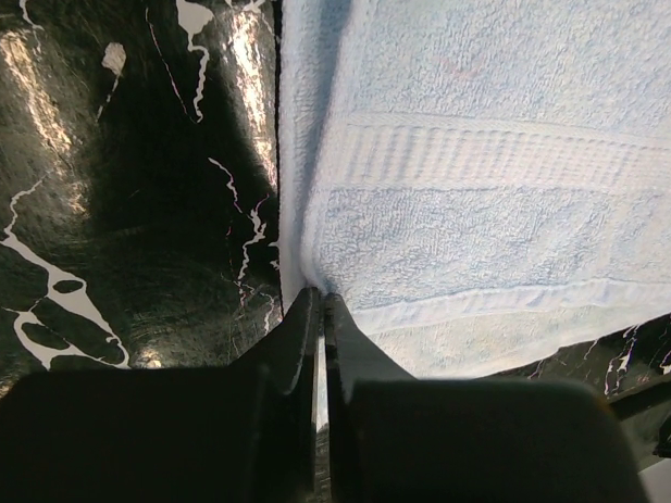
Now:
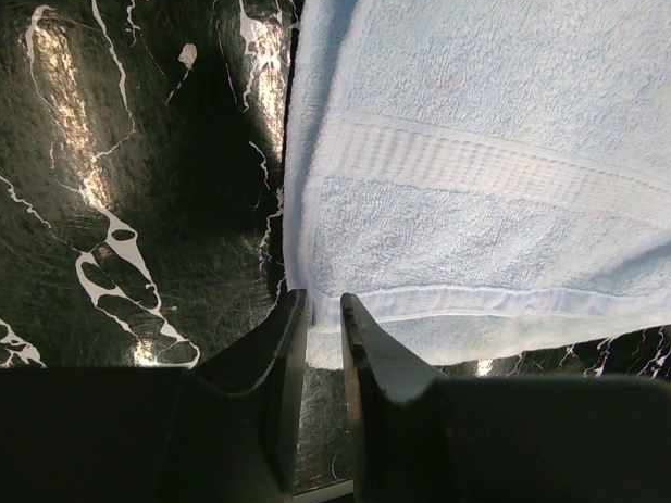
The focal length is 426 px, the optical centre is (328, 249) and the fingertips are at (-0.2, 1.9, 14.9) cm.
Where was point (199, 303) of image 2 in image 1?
[175, 350]
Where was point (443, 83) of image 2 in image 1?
[464, 65]
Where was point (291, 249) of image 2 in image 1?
[292, 276]
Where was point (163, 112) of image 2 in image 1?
[93, 133]
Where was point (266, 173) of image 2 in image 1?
[236, 193]
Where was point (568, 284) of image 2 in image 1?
[612, 274]
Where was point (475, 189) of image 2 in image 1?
[505, 183]
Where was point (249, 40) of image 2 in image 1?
[192, 32]
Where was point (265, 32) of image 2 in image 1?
[211, 18]
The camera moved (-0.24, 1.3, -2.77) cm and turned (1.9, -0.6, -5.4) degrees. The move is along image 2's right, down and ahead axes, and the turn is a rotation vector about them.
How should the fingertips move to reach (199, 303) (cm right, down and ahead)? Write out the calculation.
Match in image 1: (175, 350)
Lens distortion: small
Without the rotation = (175, 350) rotated by (-1.9, 0.6, 5.4) degrees = (169, 350)
Disparity in y = 350 - 303 = 47 px
Pixels from centre = 350 - 249 = 101 px
Depth = (focal length * move down - pixels from centre * move ahead) / disparity = (426 * 1.3 - 101 * (-2.77)) / 47 = (553.8 - (-279.77)) / 47 = 833.57 / 47 = 17.7 cm
Right of the camera = (x - centre x) * depth / focal length = (199 - 328) * 17.7 / 426 = -5.4 cm
Down from the camera = (y - centre y) * depth / focal length = (303 - 249) * 17.7 / 426 = 2.2 cm
Offset = (right, down, depth) - fingertips = (-5.4, 2.2, 17.7) - (-0.2, 1.9, 14.9) = (-5.2, 0.3, 2.8) cm
If I closed now, would that point be between the fingertips? no
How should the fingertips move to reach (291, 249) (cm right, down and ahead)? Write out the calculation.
Match in image 1: (292, 276)
Lens distortion: small
Without the rotation = (292, 276) rotated by (-1.9, 0.6, 5.4) degrees = (293, 287)
Disparity in y = 287 - 249 = 38 px
Pixels from centre = 287 - 249 = 38 px
Depth = (focal length * move down - pixels from centre * move ahead) / disparity = (426 * 1.3 - 38 * (-2.77)) / 38 = (553.8 - (-105.26)) / 38 = 659.06 / 38 = 17.3 cm
Right of the camera = (x - centre x) * depth / focal length = (291 - 328) * 17.3 / 426 = -1.5 cm
Down from the camera = (y - centre y) * depth / focal length = (249 - 249) * 17.3 / 426 = 0.0 cm
Offset = (right, down, depth) - fingertips = (-1.5, 0.0, 17.3) - (-0.2, 1.9, 14.9) = (-1.3, -1.9, 2.4) cm
If I closed now, would that point be between the fingertips? no
